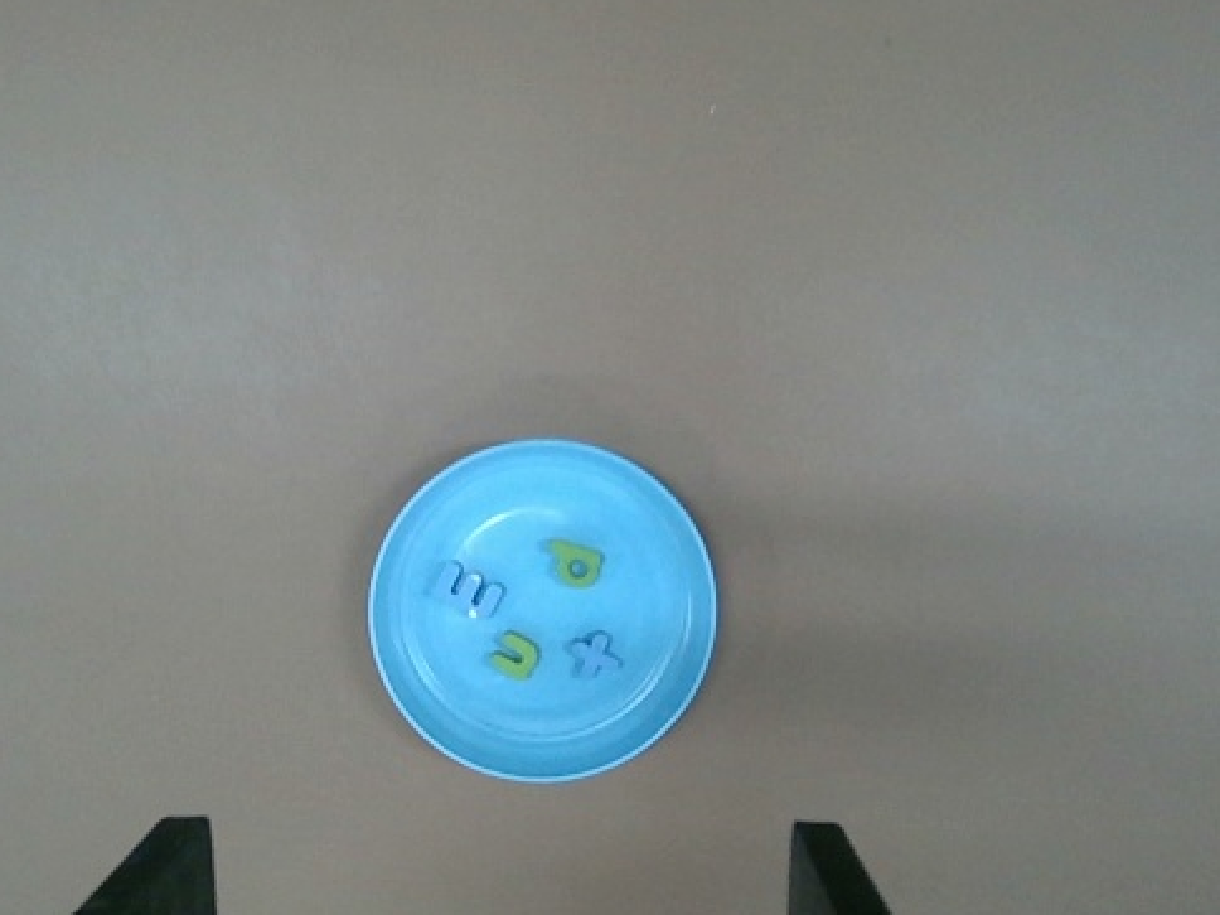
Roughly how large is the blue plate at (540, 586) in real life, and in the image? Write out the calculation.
Physical size ≈ 20.0 cm
Edges: (369, 611), (714, 611)
Size in the image = 714 - 369 = 345 px
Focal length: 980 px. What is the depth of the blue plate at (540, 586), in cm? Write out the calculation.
Depth = focal length · physical size / size in the image = 980 · 20.0 / 345 = 56.8 cm
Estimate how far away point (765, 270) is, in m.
0.575
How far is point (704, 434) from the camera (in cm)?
58.3
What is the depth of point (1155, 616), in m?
0.609
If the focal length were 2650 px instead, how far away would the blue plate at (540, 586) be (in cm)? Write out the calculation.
Depth = focal length · physical size / size in the image = 2650 · 20.0 / 345 = 153.6 cm
